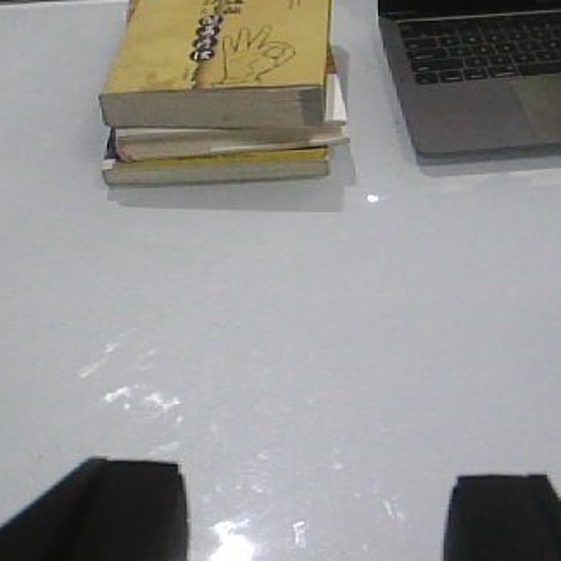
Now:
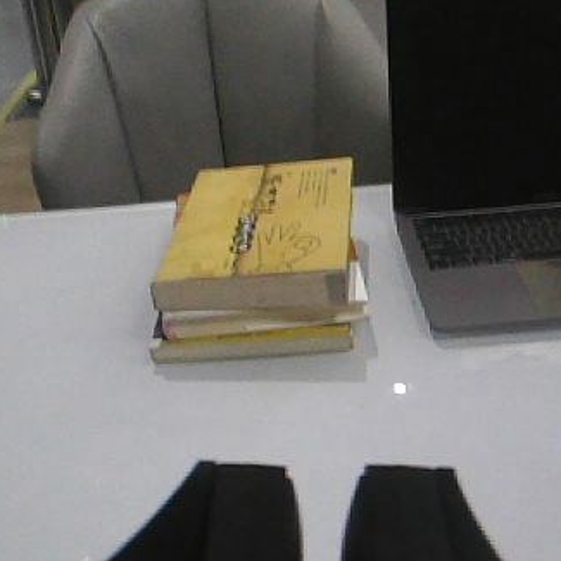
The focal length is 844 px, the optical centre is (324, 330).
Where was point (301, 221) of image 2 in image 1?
[272, 25]
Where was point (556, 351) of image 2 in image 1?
[551, 180]
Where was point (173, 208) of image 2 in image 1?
[126, 3]
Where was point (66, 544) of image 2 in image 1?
[15, 388]
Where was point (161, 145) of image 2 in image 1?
out of view
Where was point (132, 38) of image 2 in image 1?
out of view
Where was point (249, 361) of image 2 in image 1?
[214, 187]
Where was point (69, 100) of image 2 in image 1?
out of view
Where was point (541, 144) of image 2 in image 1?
out of view
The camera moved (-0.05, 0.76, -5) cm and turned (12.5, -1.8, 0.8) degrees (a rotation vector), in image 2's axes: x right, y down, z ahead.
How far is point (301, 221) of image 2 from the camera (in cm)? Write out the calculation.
Same point in image 1: (272, 25)
Lens distortion: small
With the camera's turn undone = (272, 25) rotated by (-12.5, 1.8, -0.8) degrees = (298, 222)
Parallax in x = 298 - 301 = -3 px, too small to triangulate
Depth ≈ 67.9 cm
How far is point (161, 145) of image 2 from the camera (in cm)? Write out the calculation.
Same point in image 1: out of view, so can't triangulate
Depth ≈ 111.3 cm
